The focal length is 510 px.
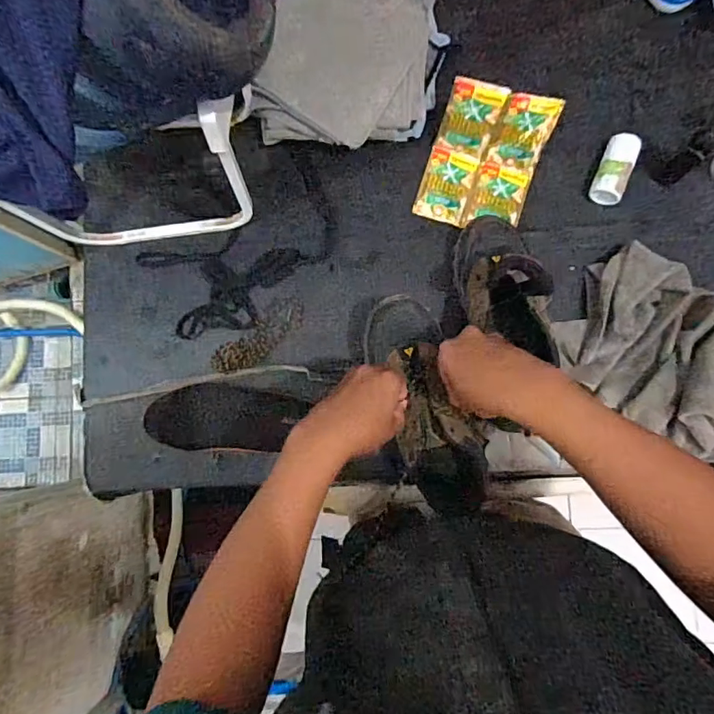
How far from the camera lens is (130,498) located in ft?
4.435

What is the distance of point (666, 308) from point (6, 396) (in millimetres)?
1585

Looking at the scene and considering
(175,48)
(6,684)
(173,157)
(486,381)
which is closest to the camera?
(175,48)

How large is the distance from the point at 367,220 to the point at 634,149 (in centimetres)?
36.8

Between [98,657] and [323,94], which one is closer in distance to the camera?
[323,94]

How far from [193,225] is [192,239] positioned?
30 millimetres

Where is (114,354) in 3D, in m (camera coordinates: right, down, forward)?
(-0.355, -0.004, 0.744)

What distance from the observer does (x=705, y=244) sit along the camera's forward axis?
713mm

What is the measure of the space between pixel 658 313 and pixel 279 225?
20.42 inches

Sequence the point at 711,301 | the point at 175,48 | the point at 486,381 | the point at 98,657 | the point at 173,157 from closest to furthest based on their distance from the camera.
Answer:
the point at 175,48
the point at 486,381
the point at 711,301
the point at 173,157
the point at 98,657

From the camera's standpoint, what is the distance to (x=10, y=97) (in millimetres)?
386

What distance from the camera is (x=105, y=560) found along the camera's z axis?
1238 mm

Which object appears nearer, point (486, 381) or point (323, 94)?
point (486, 381)

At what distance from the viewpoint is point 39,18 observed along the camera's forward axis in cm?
33.5

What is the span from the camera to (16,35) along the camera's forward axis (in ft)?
1.128

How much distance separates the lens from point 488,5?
2.494ft

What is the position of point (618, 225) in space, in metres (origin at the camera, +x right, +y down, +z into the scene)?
(0.376, -0.189, 0.734)

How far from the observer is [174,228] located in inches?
29.12

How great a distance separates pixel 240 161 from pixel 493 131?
358 millimetres

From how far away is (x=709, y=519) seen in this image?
1.205 feet

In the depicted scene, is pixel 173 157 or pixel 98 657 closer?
pixel 173 157

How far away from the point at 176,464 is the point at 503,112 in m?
0.655

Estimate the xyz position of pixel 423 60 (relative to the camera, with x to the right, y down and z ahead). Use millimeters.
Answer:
(90, -400, 688)
